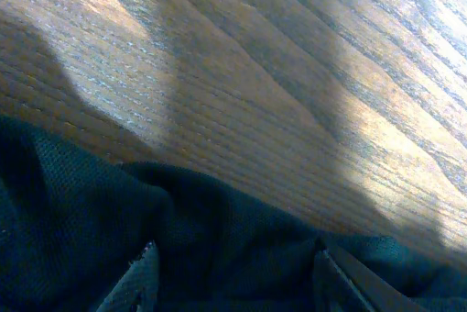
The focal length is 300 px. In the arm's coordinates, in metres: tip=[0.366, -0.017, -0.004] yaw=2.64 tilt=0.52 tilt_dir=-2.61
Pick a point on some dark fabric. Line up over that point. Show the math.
Dark fabric: pixel (70, 233)
Spot straight below the gripper: (223, 250)
Gap right in the picture ~ -0.045 m
Gap up in the picture ~ 0.009 m
Picture right, in the arm's axes = (cos(yaw), sin(yaw)) = (cos(2.64), sin(2.64)) = (-0.877, 0.481)
Picture up, in the arm's axes = (-sin(yaw), cos(yaw)) = (-0.481, -0.877)
Move = gap right * picture right + gap up * picture up = -0.045 * (-0.877, 0.481) + 0.009 * (-0.481, -0.877) = (0.035, -0.030) m
Goal = tip + move = (0.366, -0.017) + (0.035, -0.030) = (0.401, -0.047) m
Distance to move = sqrt(0.035**2 + (-0.030)**2) = 0.046 m
Lined up before moving (within 0.02 m)? 0.046 >= 0.02, so no
